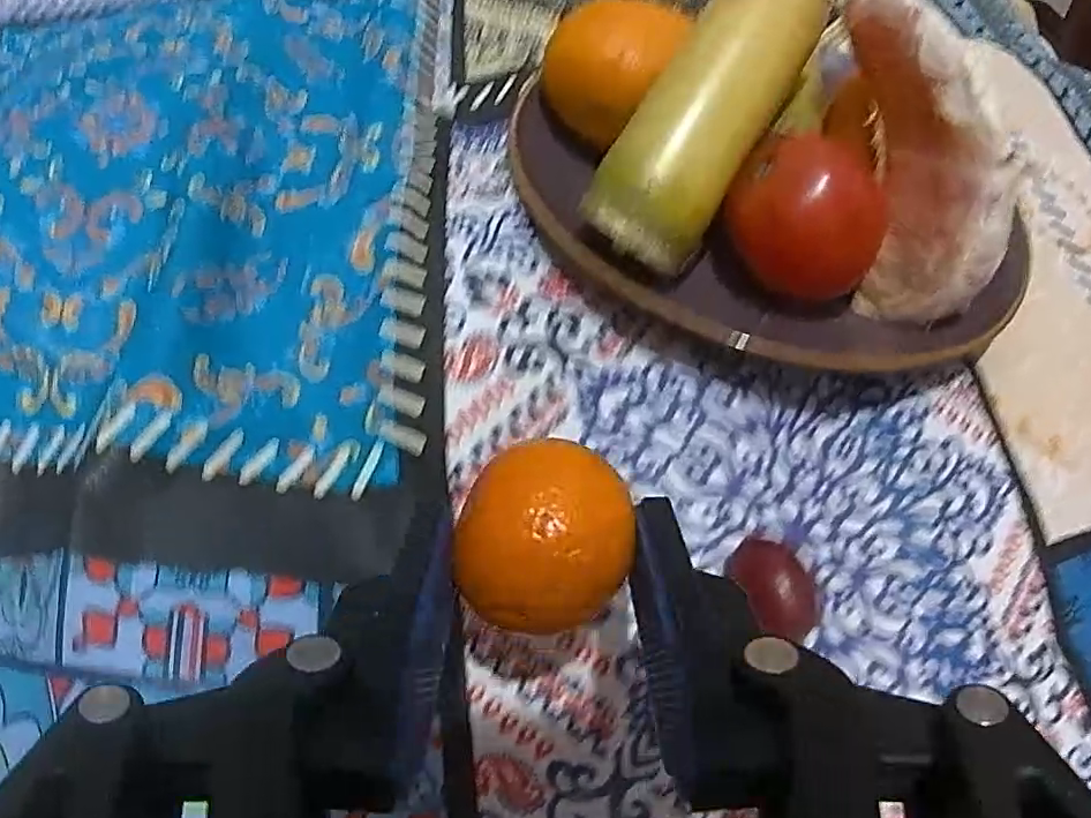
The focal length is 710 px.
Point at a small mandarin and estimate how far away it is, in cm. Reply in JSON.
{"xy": [543, 549], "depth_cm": 10.6}
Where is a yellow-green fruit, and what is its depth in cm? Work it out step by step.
Position in the image: (713, 111)
Endpoints: (659, 77), (759, 138)
Apparent size = √((759 - 659)² + (138 - 77)²) = 117 px
Real size ≈ 3.4 cm
Distance from the camera = focal length × real size / apparent size = 710 × 3.4 / 117 = 20.6 cm
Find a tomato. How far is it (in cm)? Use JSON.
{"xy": [809, 217], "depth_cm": 18.2}
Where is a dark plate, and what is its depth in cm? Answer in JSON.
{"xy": [776, 324], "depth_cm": 19.9}
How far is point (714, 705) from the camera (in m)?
0.07
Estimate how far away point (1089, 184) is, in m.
0.28
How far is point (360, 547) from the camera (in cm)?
16.6
